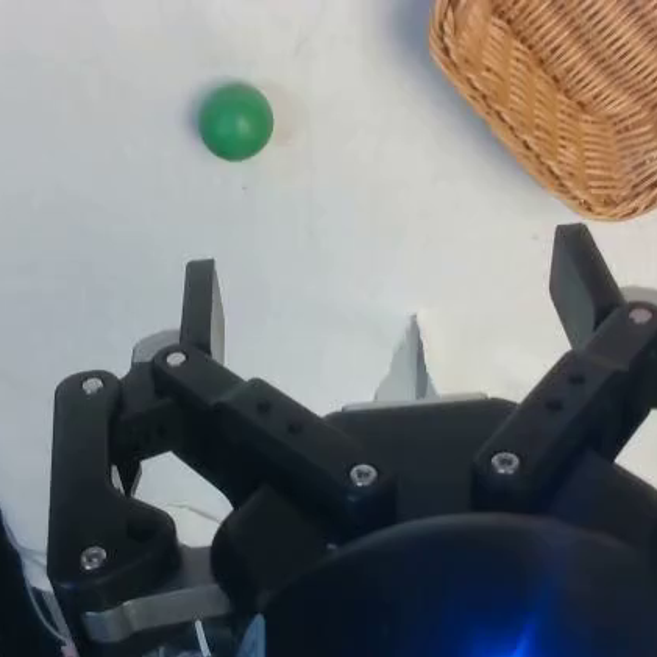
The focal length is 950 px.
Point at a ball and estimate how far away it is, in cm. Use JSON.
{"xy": [234, 120], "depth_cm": 54.2}
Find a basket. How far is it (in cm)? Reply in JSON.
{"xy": [610, 94], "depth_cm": 55.2}
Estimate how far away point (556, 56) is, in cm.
53.5
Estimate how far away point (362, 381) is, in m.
0.750
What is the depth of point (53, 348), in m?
0.730
